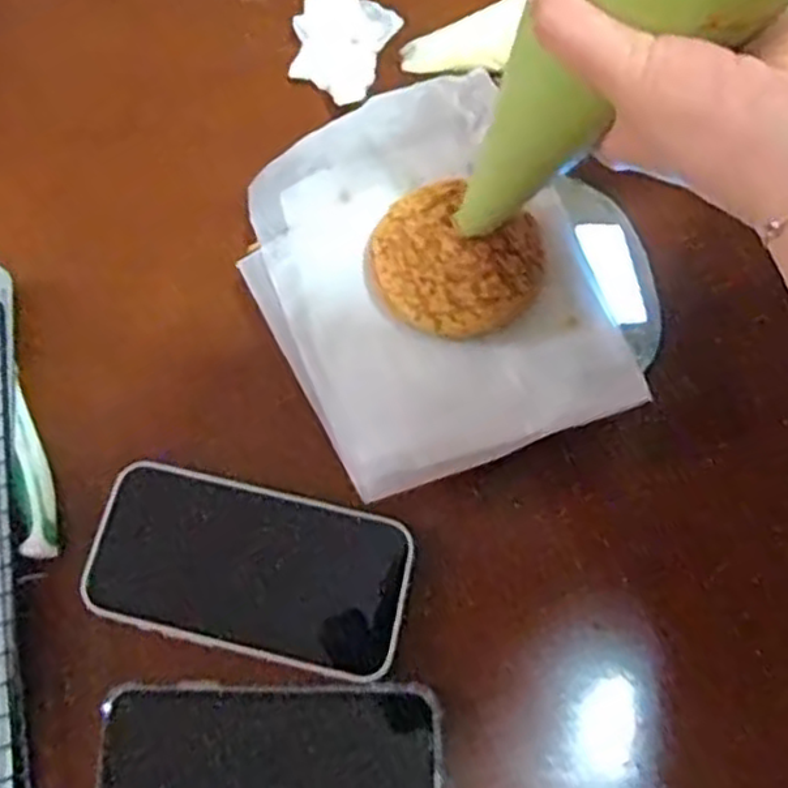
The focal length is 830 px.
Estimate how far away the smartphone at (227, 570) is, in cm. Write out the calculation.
Opposite edges: (95, 534), (404, 608)
Actual size parallel to the image plane ≈ 15.3 cm
Apparent size = √((404 - 95)² + (608 - 534)²) = 318 px
Depth = focal length · actual size / apparent size = 830 · 15.3 / 318 = 39.9 cm
